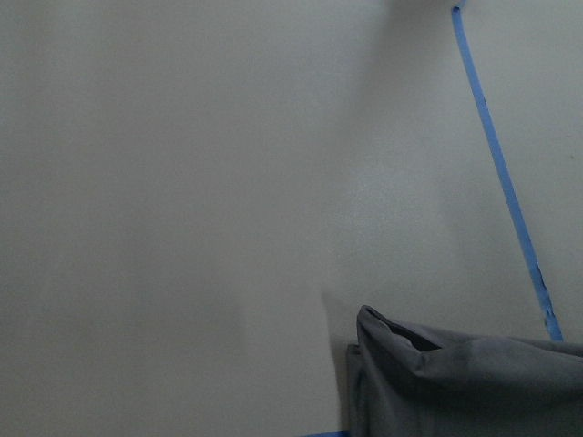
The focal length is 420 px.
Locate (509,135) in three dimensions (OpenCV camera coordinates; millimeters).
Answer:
(185, -73, 359)

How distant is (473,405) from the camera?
0.873 feet

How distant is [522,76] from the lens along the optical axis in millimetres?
388

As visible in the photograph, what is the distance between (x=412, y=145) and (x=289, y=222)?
123 millimetres

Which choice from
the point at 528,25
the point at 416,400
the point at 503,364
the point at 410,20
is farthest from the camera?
the point at 528,25

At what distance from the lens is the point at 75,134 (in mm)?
287

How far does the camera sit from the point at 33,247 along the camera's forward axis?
25.5 centimetres

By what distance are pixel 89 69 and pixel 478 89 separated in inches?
12.47

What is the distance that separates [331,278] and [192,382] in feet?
0.353

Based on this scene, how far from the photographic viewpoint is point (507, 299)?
11.89 inches

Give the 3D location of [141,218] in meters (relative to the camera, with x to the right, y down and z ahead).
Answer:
(-0.097, -0.001, 0.274)

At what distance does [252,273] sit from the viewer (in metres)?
0.275

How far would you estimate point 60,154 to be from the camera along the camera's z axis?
280mm

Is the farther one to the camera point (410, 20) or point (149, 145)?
point (410, 20)

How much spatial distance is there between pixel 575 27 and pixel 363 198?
1.050 ft

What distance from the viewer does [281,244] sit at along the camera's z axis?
286 mm

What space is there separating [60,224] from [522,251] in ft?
1.060

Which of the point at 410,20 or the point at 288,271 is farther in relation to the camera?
the point at 410,20

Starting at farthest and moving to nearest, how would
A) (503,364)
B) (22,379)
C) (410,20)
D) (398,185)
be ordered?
(410,20)
(398,185)
(503,364)
(22,379)

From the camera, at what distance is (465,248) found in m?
0.311

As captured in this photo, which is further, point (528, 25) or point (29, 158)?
point (528, 25)

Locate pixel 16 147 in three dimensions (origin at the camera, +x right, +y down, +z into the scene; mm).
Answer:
(-180, -48, 276)

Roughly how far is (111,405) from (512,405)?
0.245 m
